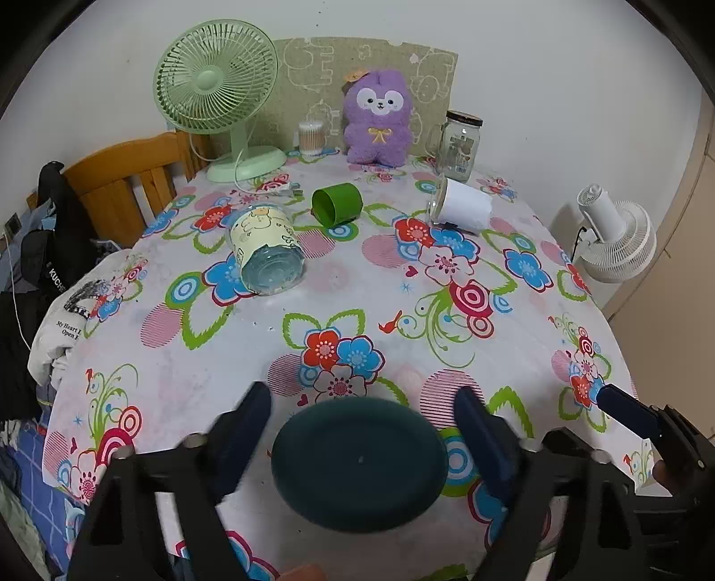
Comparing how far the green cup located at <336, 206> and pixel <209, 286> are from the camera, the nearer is pixel <209, 286>.
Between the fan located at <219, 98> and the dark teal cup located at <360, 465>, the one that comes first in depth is the dark teal cup.
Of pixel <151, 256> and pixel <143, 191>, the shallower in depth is pixel <151, 256>.
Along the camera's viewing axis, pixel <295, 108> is 47.6 centimetres out.
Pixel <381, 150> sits 47.1 centimetres from the camera.
